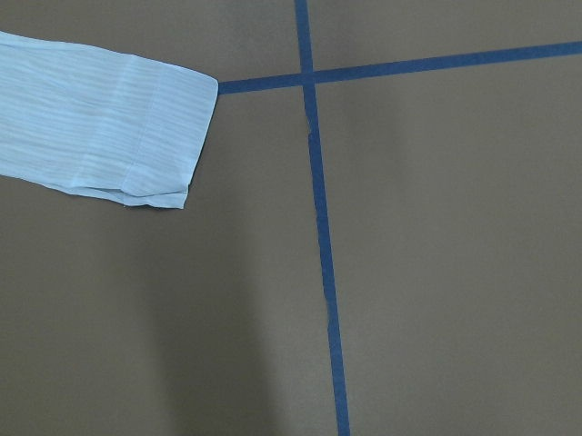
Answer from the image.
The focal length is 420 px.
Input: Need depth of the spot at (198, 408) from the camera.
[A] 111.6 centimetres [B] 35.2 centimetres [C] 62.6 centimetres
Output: [B] 35.2 centimetres
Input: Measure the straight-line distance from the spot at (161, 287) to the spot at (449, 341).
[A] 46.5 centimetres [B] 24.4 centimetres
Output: [B] 24.4 centimetres
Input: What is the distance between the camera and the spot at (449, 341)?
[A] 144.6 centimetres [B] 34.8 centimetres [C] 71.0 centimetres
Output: [B] 34.8 centimetres
